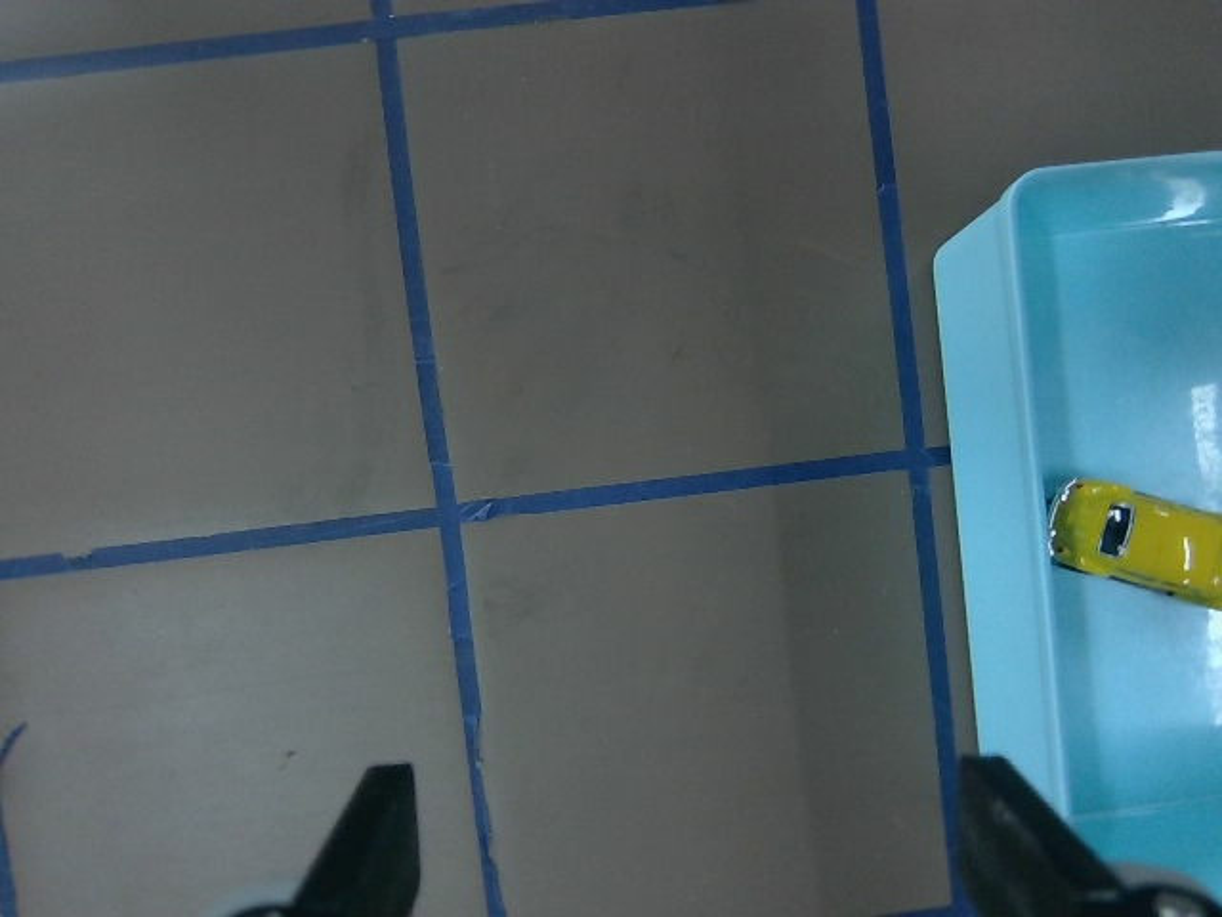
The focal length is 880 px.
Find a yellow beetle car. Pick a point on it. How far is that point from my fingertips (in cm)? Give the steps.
Where the fingertips would meet: pixel (682, 784), depth ≈ 16.0 cm
Yellow beetle car: pixel (1110, 530), depth ≈ 41.5 cm
Ahead = object depth − fingertip depth = 41.5 − 16.0 = 25.5 cm
Right of the fingertips ≈ 21.9 cm
Down from the fingertips ≈ -2.4 cm
Straight-line distance = √(ahead² + right² + down²) = √(25.5² + 21.9² + (-2.4)²) = 33.7 cm
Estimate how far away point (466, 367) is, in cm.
43.6
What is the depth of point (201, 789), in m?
0.443
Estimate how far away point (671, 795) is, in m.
0.451
